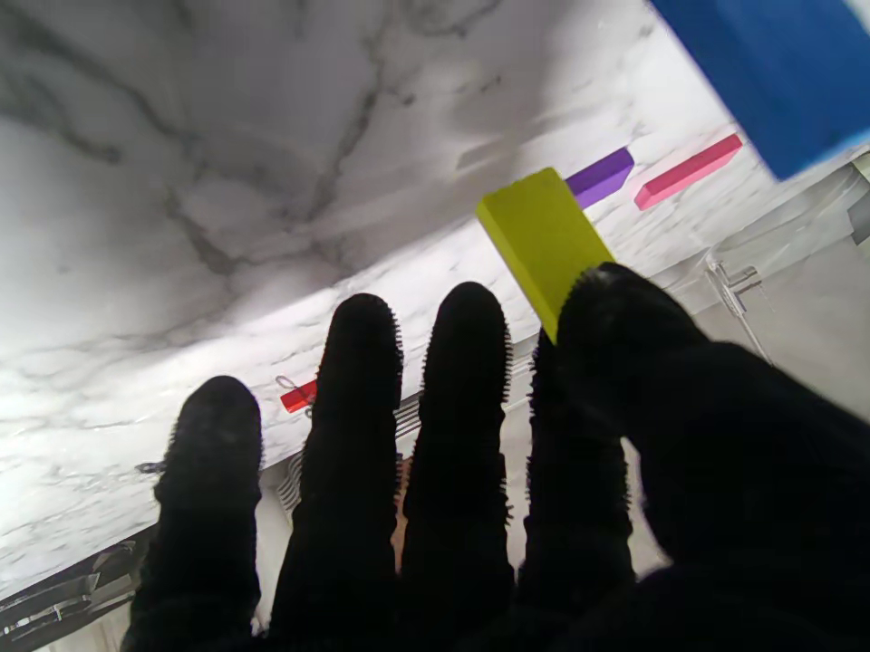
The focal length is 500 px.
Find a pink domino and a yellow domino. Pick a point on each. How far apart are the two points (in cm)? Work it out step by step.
Pink domino: at (696, 168), depth ≈ 21.3 cm
Yellow domino: at (551, 247), depth ≈ 11.2 cm
Offset across the image ≈ 10.0 cm
Depth offset = 21.3 - 11.2 = 10.1 cm
Distance = sqrt(offset across the image^2 + depth offset^2) = sqrt(10.0^2 + 10.1^2) = 14.2 cm
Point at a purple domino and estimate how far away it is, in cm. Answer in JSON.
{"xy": [600, 179], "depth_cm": 15.8}
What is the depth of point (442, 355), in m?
0.117
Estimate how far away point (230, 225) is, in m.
0.090
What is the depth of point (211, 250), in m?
0.094
